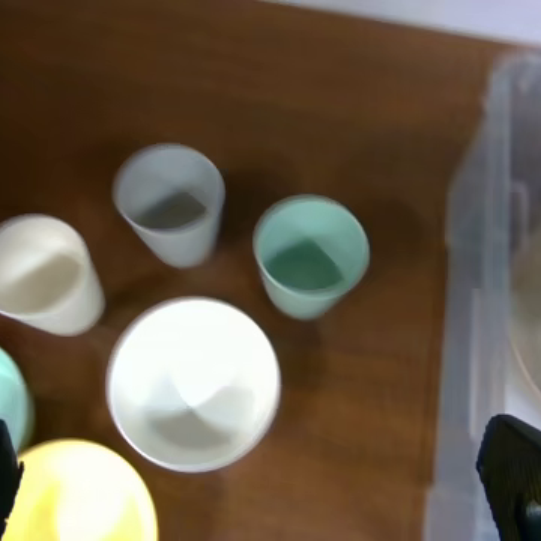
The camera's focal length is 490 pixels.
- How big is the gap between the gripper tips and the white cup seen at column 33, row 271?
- 33.9 cm
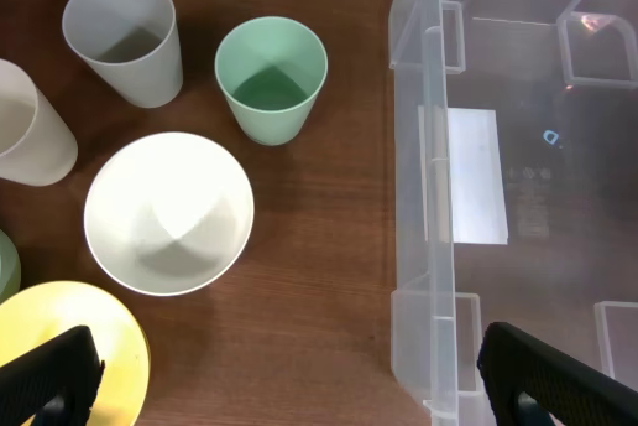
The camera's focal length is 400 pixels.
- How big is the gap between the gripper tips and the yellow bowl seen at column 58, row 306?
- 25.8 cm
